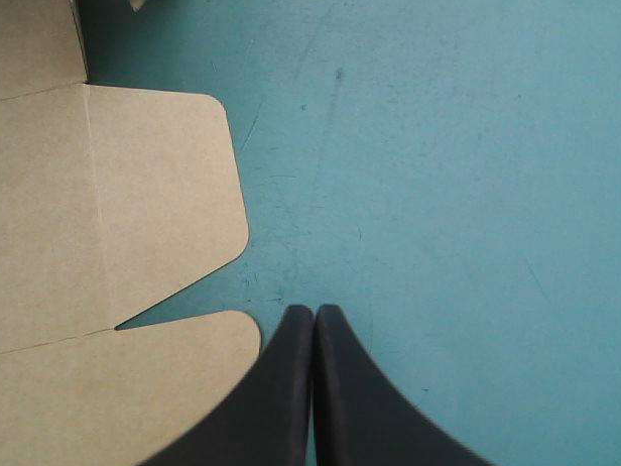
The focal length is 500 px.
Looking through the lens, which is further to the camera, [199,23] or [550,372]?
[199,23]

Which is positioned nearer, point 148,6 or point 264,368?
point 264,368

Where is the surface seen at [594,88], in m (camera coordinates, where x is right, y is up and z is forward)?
(0.207, 0.106, 0.364)

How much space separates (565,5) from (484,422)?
1.015 feet

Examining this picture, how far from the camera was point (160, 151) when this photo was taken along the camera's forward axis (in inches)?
14.04

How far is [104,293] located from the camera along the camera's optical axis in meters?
0.338

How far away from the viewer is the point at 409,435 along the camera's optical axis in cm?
7.0

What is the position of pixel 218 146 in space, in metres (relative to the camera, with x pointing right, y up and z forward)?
(-0.067, 0.062, 0.358)

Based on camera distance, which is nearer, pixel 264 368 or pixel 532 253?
pixel 264 368

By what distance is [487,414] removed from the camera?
32.4cm

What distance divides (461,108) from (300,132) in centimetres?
11.9

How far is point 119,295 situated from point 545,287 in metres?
0.285

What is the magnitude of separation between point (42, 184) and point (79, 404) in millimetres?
152

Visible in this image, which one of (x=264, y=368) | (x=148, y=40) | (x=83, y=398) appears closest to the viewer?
(x=264, y=368)

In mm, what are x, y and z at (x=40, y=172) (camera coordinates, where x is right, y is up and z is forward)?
(-190, 43, 352)

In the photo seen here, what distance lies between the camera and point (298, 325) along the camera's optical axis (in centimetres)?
10.6

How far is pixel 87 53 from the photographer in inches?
14.60

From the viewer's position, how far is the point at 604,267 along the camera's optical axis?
0.340 meters

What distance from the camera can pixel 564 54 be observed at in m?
0.370

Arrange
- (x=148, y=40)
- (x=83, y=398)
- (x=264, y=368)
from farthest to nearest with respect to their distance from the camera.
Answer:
(x=148, y=40) > (x=83, y=398) > (x=264, y=368)

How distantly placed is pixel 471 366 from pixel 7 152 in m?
0.351

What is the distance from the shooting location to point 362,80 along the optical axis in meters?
0.367
